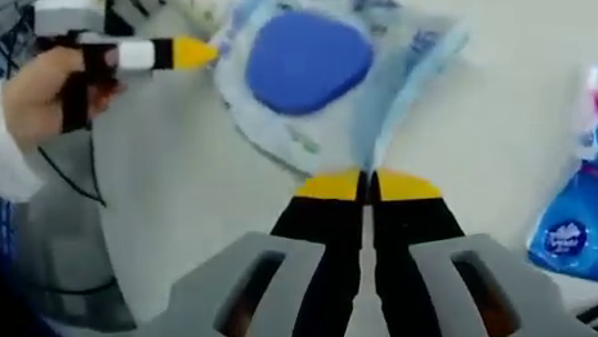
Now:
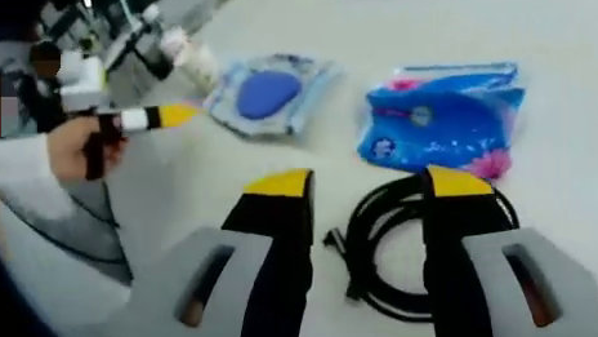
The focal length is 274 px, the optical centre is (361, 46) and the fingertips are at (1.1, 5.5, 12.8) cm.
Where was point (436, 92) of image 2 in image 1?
out of view
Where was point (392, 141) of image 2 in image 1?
[583, 228]
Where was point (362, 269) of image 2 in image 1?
out of view
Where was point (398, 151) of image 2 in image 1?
[594, 249]
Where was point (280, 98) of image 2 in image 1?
[334, 79]
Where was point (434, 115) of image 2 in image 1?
out of view
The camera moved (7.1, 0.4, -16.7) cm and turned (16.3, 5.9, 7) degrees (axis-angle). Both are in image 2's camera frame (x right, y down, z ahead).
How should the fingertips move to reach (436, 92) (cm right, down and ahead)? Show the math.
Same point in image 1: out of view, so can't triangulate
Depth ≈ 21.4 cm
Right of the camera ≈ 6.1 cm
Down from the camera ≈ 3.7 cm
From the fingertips = (right, down, depth) − fingertips = (6.1, 3.7, 21.4) − (1.1, 5.5, 12.8) = (5.0, -1.8, 8.6) cm
If I closed now, would that point be between the fingertips? no
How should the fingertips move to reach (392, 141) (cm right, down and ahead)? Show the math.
Same point in image 1: (583, 228)
Lens distortion: too large to triangulate
Depth ≈ 22.0 cm
Right of the camera ≈ 2.6 cm
Down from the camera ≈ 8.0 cm
From the fingertips = (right, down, depth) − fingertips = (2.6, 8.0, 22.0) − (1.1, 5.5, 12.8) = (1.5, 2.5, 9.2) cm
If I closed now, would that point be between the fingertips? no
